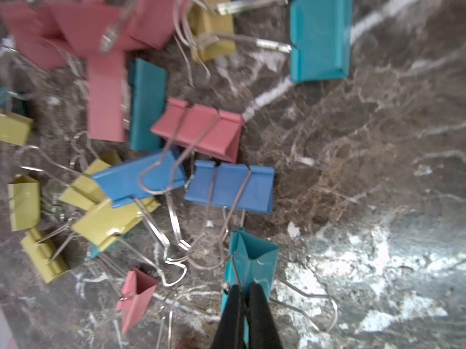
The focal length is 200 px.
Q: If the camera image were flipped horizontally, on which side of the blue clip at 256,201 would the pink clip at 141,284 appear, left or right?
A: right
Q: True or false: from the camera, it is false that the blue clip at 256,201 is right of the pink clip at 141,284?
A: false
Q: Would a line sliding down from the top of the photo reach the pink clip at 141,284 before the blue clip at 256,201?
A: no
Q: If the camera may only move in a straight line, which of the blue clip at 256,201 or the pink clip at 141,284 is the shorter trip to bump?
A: the blue clip
